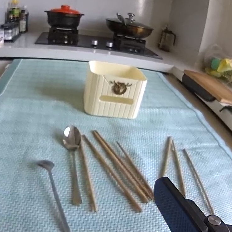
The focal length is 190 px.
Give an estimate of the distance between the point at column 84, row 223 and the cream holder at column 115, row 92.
343mm
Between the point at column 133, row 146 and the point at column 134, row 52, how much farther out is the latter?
676mm
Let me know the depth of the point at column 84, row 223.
274mm
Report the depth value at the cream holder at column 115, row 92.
519mm
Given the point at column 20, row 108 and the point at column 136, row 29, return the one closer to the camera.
the point at column 20, row 108
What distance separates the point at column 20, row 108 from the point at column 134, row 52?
842mm
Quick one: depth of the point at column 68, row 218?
275mm
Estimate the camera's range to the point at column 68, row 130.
434mm
